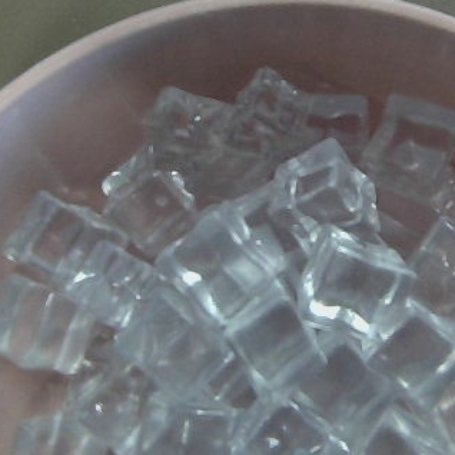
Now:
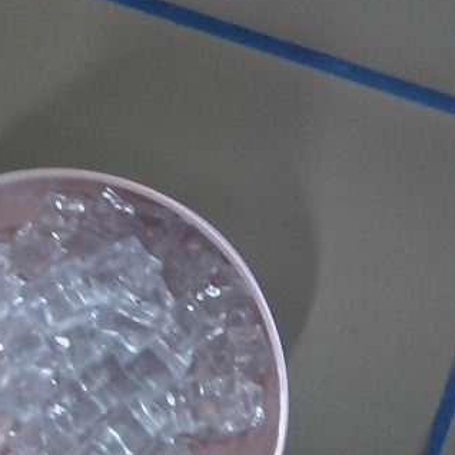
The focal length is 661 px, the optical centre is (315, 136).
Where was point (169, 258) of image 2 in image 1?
[385, 167]
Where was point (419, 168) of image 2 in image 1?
out of view
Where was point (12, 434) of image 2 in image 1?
out of view
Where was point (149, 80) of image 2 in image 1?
out of view
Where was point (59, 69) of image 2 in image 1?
out of view
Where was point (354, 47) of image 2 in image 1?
out of view
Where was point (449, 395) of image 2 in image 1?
out of view
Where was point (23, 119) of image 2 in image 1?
[63, 19]
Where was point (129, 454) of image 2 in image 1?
out of view
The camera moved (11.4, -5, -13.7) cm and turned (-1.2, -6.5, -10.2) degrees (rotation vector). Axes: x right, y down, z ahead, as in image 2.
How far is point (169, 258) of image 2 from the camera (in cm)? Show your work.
Match in image 1: (385, 167)
Lens distortion: small
Without the rotation = (385, 167) rotated by (1.2, 6.5, 10.2) degrees = (456, 172)
Disparity in x = 456 - 169 = 287 px
Pixels from centre = 456 - 315 = 141 px
Depth = (focal length * move right - pixels from centre * move ahead) / disparity = (661 * 11.4 - 141 * (-13.7)) / 287 = (7535.4 - (-1931.7)) / 287 = 9467.1 / 287 = 33.0 cm
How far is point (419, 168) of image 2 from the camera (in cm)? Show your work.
Match in image 1: out of view, so can't triangulate
Estimated depth ≈ 37.1 cm
